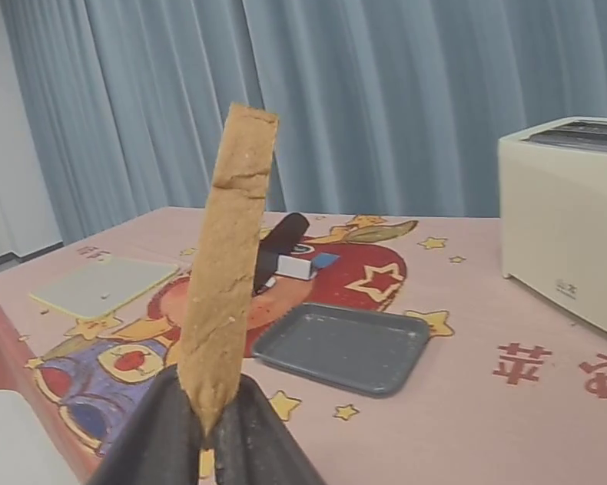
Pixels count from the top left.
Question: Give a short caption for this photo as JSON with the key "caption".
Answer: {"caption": "A gripper holds a long tan strip above a table with a cartoon-patterned cloth"}

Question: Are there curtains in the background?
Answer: Yes, blue-grey curtains hang behind the table.

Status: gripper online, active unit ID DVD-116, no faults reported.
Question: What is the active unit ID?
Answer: The active unit ID is DVD-116.

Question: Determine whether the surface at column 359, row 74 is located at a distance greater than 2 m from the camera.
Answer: nope

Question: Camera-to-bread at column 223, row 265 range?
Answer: It's 0.08 m away.

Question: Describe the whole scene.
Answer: A dark gripper holds up a long, flat tan piece over a table with a pink cartoon-patterned covering. On the table are a grey tray, a pale flat board, some small dark and white items, and a cream appliance with a slotted top at the right. Blue-grey curtains hang behind it.

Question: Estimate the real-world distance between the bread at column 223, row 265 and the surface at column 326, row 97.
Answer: Straight line: 1.25 m.

